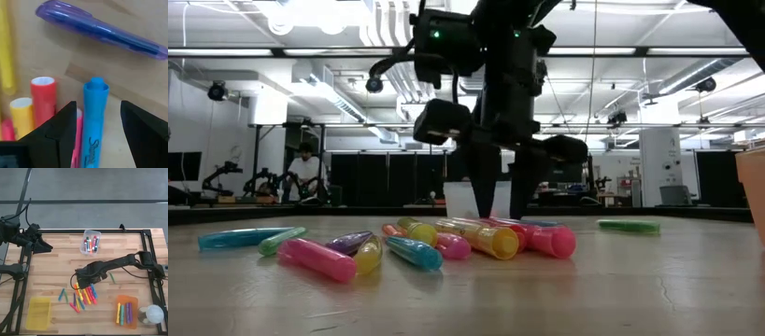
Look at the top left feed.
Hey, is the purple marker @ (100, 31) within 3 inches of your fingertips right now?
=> Yep.
